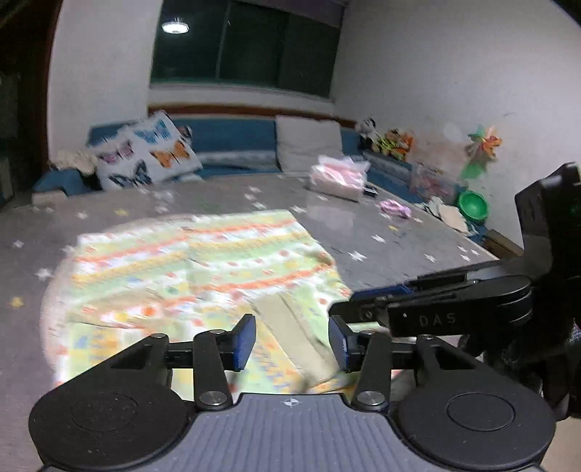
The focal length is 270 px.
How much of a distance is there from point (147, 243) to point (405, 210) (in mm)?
511

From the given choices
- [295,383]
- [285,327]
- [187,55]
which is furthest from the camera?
[187,55]

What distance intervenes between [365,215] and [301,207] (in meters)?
0.133

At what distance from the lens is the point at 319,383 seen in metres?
0.193

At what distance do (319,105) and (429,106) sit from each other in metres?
1.308

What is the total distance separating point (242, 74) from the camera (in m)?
2.261

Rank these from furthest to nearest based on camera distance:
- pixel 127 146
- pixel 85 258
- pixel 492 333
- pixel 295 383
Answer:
pixel 127 146
pixel 85 258
pixel 295 383
pixel 492 333

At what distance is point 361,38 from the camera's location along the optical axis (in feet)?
7.134

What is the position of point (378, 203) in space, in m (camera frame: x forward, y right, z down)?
(0.618, 0.205, -0.124)

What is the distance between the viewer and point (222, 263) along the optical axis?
326mm

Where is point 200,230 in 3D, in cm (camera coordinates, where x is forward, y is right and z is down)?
(38.5, -13.8, -3.8)

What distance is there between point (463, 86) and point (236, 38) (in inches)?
83.77

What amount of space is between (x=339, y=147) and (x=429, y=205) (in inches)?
36.76

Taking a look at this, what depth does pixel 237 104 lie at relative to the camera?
221.1 centimetres

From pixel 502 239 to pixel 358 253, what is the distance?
173.3cm

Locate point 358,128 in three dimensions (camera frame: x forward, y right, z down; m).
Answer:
(2.548, 0.688, -1.332)

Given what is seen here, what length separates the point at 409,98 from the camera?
1.959m

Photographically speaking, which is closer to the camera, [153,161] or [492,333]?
[492,333]

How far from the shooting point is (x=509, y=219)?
144.1 cm

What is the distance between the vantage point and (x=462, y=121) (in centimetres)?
158.9

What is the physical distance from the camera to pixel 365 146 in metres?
2.347

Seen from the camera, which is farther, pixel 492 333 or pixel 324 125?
pixel 324 125

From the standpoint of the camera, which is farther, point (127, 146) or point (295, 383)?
point (127, 146)
